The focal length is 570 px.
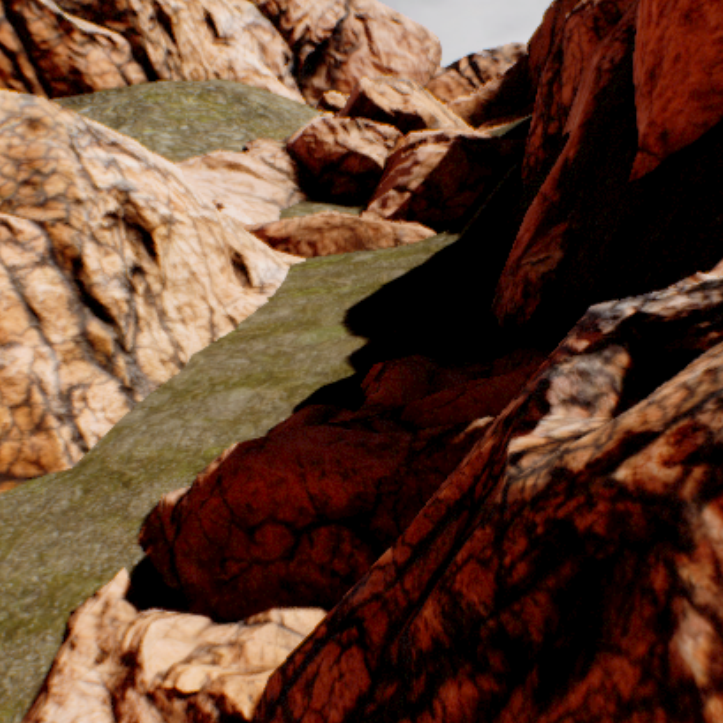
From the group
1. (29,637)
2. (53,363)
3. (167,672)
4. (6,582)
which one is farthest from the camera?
(53,363)

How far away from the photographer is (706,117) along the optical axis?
7.74 metres

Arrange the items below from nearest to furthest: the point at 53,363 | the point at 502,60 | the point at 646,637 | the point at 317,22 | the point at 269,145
the point at 646,637
the point at 53,363
the point at 269,145
the point at 317,22
the point at 502,60

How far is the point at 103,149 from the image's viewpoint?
15.2 metres

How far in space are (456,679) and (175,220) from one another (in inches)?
607

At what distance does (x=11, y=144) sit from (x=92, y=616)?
11.2 m

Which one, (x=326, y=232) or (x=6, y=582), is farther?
(x=326, y=232)

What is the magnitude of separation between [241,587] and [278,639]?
1232 millimetres

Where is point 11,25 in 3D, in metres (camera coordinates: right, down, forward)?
(-25.55, -24.79, 46.29)

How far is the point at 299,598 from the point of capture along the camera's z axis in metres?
7.34

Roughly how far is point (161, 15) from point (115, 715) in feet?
198

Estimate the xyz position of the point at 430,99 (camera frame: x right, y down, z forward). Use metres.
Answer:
(4.79, -17.39, 38.19)

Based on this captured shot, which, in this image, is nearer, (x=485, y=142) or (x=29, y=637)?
(x=29, y=637)

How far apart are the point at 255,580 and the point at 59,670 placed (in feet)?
7.88

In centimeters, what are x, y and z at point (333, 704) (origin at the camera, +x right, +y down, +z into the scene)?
(-16, 212, 345)

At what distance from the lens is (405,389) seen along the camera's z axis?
10.4 m

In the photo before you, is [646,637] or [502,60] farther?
[502,60]

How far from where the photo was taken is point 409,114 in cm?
3444

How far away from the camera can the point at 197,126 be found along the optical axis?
41.8 m

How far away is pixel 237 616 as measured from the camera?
24.3 ft

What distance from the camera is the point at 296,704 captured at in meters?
3.76

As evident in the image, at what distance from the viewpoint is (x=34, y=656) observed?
7.58 m

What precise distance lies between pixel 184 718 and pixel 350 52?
8144cm
